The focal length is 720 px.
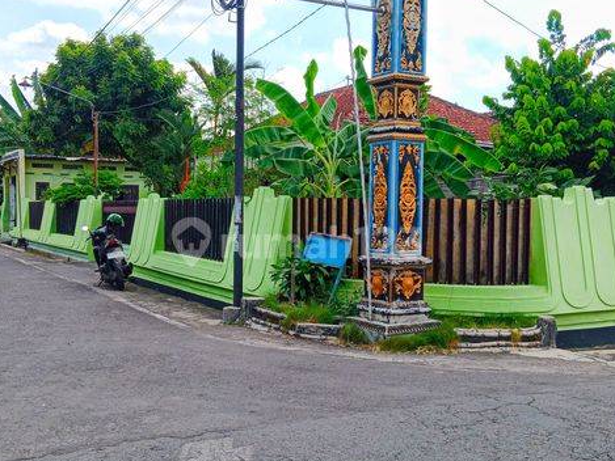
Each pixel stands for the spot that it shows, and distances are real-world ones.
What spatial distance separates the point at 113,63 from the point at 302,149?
2107 centimetres

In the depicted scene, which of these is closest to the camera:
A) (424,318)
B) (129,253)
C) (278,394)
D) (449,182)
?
(278,394)

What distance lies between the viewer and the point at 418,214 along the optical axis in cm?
864

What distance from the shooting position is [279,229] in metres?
10.4

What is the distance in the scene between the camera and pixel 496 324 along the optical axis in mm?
8511

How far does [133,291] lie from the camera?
45.3 feet

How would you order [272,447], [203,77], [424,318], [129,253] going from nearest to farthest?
1. [272,447]
2. [424,318]
3. [129,253]
4. [203,77]

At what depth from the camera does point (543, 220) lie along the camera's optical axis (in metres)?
8.71

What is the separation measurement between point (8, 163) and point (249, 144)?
67.7 ft

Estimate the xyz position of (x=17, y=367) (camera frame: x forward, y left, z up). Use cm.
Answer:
(704, 285, -135)

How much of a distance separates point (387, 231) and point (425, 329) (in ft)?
4.03

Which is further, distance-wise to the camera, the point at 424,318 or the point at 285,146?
the point at 285,146

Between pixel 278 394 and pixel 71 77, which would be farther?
pixel 71 77

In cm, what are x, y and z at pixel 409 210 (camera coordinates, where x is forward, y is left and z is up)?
(858, -121, 24)

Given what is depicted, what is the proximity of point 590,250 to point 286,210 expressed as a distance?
13.4ft

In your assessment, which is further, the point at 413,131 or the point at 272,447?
the point at 413,131

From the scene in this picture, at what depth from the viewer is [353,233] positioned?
946 centimetres

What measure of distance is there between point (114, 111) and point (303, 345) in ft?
79.8

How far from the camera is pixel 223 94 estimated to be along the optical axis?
80.6 ft

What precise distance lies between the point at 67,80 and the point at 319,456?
29580 mm

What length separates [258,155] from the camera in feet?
40.4

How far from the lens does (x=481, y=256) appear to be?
880 centimetres

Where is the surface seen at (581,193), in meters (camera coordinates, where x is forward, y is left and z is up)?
(9.12, -3.43, 0.47)
